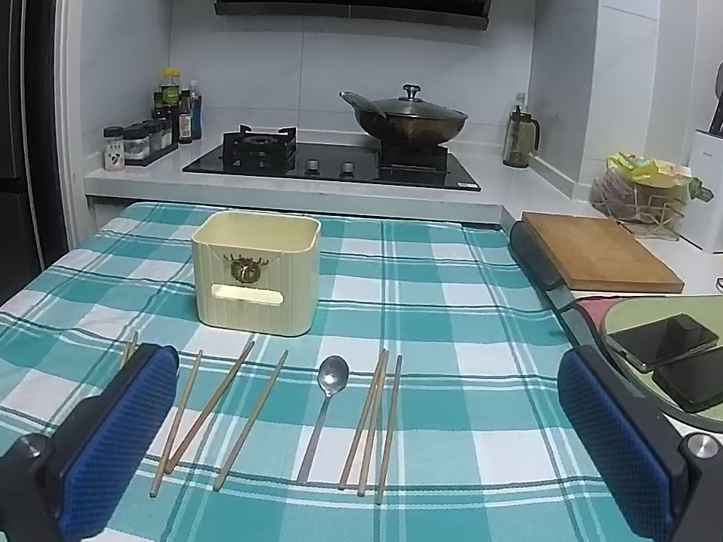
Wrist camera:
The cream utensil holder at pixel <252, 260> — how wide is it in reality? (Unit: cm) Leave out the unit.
16.3
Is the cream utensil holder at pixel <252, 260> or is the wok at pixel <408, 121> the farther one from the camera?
wok
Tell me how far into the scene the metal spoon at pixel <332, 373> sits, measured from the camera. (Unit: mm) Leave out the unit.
501
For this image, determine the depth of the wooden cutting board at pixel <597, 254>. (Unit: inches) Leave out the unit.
28.1
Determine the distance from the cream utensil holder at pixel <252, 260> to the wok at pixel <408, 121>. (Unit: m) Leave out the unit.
0.701
